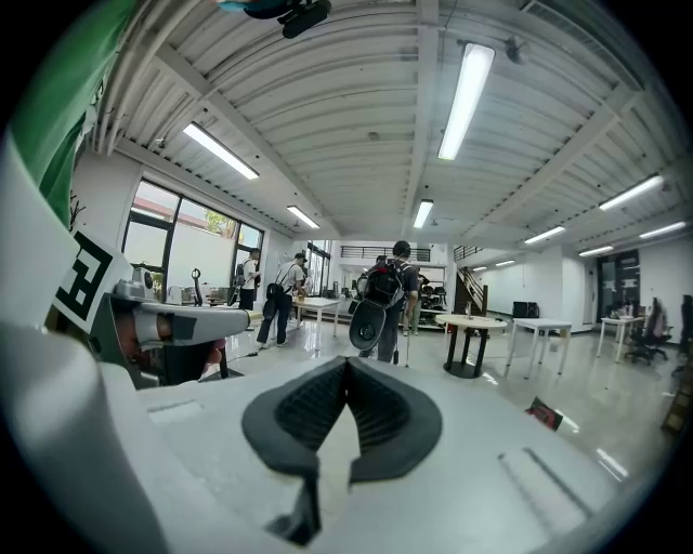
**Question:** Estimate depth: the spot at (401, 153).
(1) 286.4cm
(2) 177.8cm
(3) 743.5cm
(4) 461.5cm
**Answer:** (2)

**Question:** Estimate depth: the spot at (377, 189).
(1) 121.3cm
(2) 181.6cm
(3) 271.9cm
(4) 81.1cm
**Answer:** (3)

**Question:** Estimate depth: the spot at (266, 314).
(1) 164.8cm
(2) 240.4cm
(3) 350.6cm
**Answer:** (2)

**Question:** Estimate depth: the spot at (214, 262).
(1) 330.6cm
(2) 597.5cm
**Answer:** (1)

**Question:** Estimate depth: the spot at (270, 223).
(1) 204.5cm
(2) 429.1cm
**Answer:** (2)

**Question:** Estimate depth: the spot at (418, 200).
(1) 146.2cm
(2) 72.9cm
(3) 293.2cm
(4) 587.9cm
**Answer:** (3)

